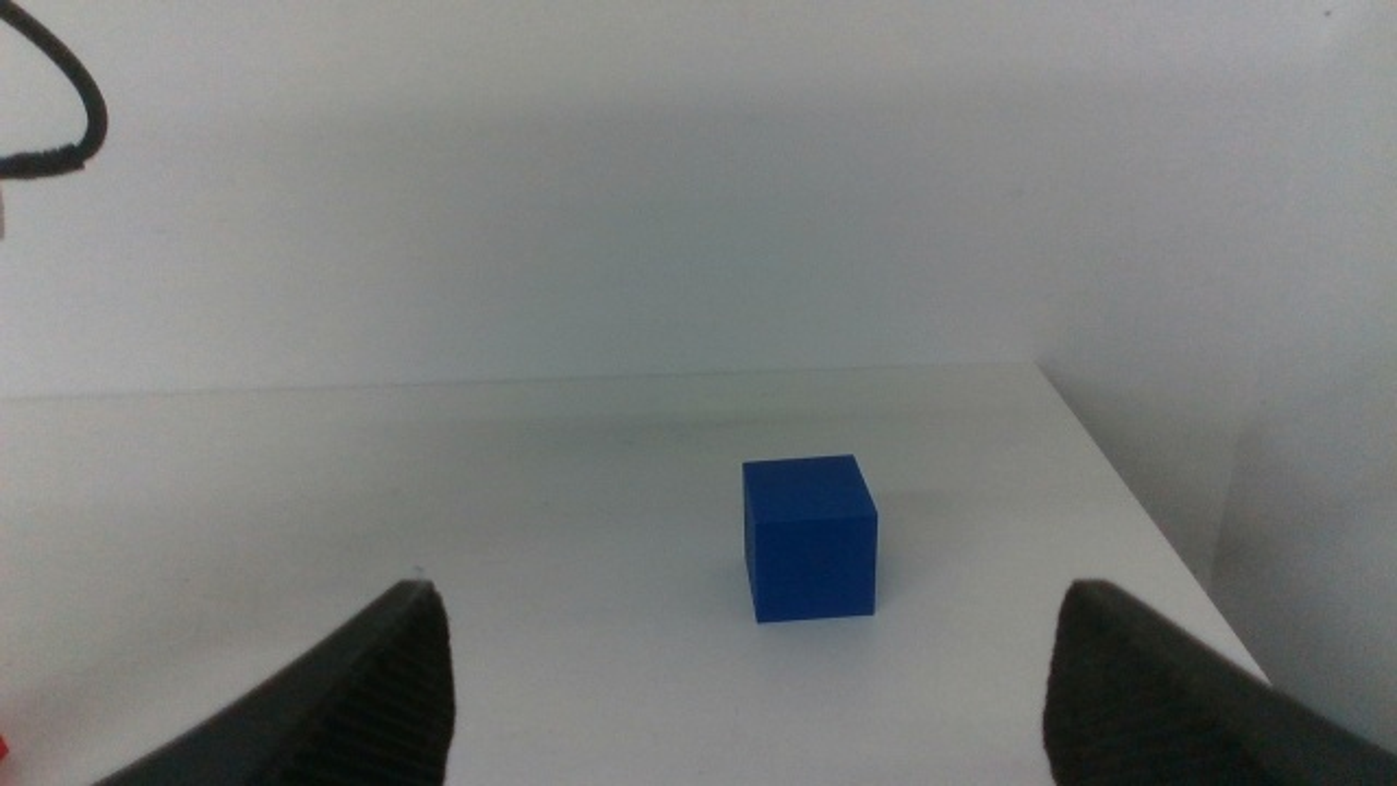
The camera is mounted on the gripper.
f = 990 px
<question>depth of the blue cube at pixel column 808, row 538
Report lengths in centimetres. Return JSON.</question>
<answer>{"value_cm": 39.5}</answer>
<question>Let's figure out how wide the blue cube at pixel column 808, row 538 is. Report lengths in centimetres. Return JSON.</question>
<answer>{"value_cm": 5.4}</answer>
